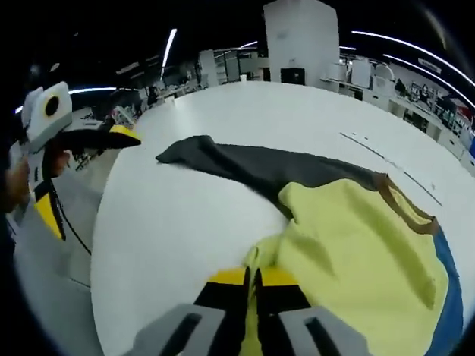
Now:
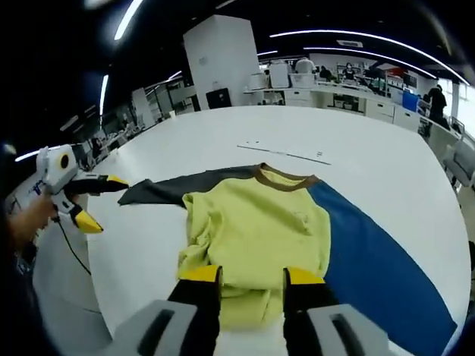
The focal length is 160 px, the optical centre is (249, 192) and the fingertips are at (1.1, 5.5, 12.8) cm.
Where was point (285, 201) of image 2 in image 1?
[417, 246]
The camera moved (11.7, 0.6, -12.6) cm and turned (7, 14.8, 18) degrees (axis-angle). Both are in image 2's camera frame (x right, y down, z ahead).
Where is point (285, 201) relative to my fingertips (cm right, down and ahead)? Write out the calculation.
In image 1: (417, 246)
Lens distortion: too large to triangulate
Depth by eye: about 26.2 cm
Right of the camera = (x - centre x) * depth / focal length = (285 - 249) * 26.2 / 160 = 5.9 cm
Down from the camera = (y - centre y) * depth / focal length = (201 - 192) * 26.2 / 160 = 1.5 cm
From the fingertips = (right, down, depth) - fingertips = (5.9, 1.5, 26.2) - (1.1, 5.5, 12.8) = (4.8, -4.0, 13.4) cm
Between the fingers? no
